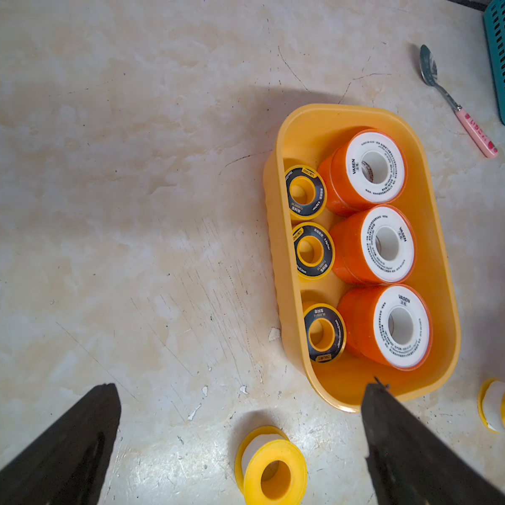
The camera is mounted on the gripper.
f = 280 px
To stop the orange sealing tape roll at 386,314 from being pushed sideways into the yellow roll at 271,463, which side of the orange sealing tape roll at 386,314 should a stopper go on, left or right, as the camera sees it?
left
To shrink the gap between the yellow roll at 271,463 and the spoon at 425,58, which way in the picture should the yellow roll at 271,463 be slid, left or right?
right
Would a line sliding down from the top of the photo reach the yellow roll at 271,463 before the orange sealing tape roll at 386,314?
no
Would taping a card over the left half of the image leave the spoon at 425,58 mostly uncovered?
yes
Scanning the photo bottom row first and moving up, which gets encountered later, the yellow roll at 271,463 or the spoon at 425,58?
the spoon
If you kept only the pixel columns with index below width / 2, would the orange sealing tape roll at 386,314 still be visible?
no
